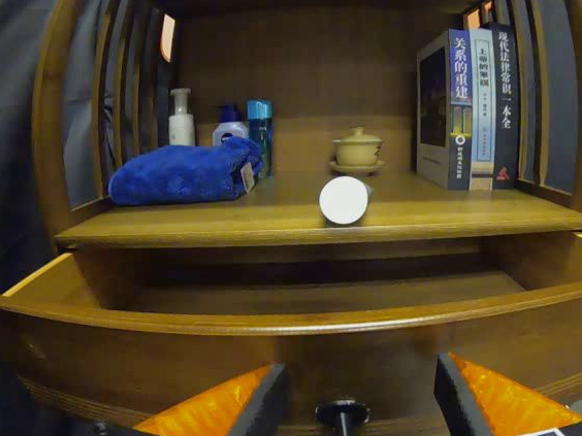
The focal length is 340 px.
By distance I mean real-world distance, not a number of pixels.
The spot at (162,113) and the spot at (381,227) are 46.7cm apart.
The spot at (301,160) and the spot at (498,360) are 54.1cm apart.
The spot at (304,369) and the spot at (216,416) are 5.4cm apart.
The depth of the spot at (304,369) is 13.7cm.
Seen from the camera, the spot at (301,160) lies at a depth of 62.3cm.
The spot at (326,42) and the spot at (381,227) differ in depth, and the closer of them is the spot at (381,227).
